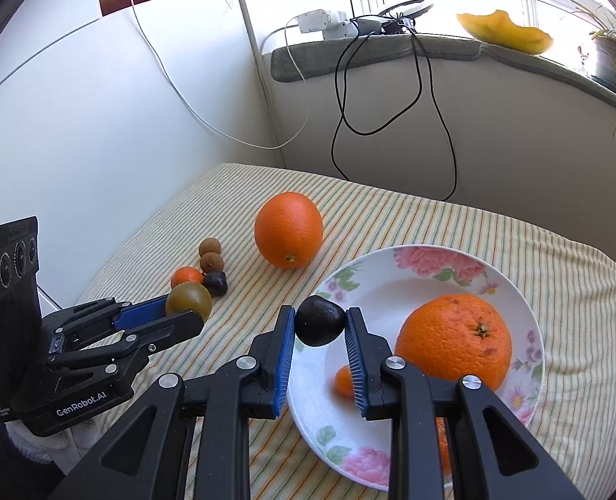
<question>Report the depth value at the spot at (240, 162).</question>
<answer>53.3 centimetres</answer>
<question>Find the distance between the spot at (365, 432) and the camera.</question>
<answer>12.2 centimetres</answer>
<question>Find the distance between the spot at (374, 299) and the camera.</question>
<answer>18.7 centimetres</answer>
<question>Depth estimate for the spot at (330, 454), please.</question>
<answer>10.5 centimetres</answer>
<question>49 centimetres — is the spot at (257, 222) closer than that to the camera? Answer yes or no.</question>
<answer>Yes</answer>
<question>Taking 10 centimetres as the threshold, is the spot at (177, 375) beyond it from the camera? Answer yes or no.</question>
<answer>No</answer>
